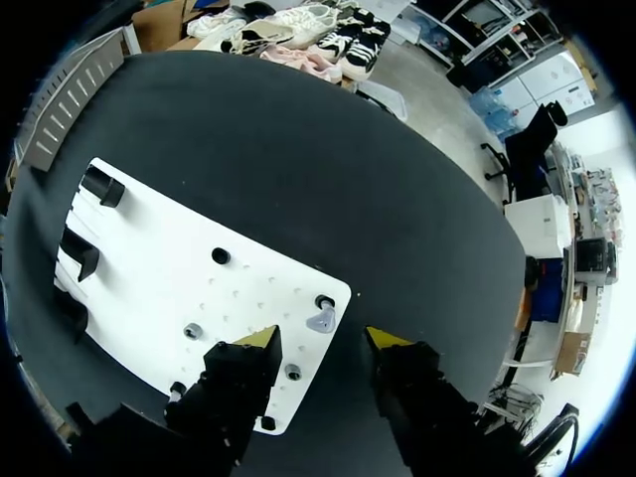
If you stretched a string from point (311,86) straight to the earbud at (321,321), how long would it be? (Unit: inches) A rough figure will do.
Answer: 9 in
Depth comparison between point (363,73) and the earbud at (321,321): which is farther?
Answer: Point (363,73)
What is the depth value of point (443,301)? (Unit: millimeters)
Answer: 198 mm
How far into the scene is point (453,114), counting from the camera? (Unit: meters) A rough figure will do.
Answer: 1.41 m
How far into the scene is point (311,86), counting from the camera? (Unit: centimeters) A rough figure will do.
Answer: 18 cm
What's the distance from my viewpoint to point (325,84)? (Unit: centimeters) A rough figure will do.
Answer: 18 cm
